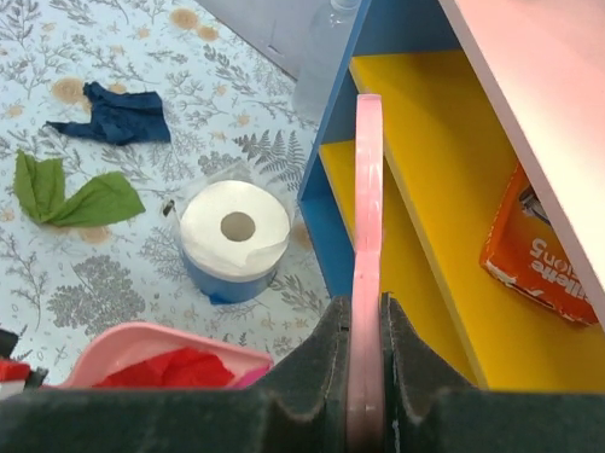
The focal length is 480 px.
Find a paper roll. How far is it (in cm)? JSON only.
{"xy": [233, 228], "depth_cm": 49.6}
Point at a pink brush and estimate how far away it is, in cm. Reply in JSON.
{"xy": [368, 216], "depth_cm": 16.2}
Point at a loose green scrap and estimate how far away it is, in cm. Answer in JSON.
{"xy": [76, 198], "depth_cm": 53.7}
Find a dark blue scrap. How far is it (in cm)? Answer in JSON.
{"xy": [118, 116], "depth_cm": 59.1}
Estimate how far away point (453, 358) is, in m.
0.468
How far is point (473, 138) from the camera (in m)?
0.406
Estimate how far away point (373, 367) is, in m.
0.105
